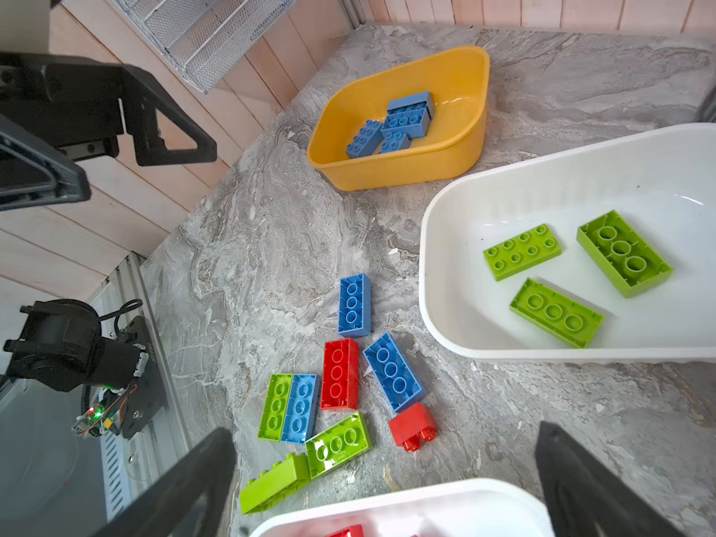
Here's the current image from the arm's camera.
hand lateral shift for the yellow tub @ column 437, row 165 = 7 centimetres to the right
fingers-to-yellow tub @ column 437, row 165 vertical offset, tool frame = 3 centimetres up
axial distance tip to the yellow tub @ column 437, row 165 = 31 centimetres
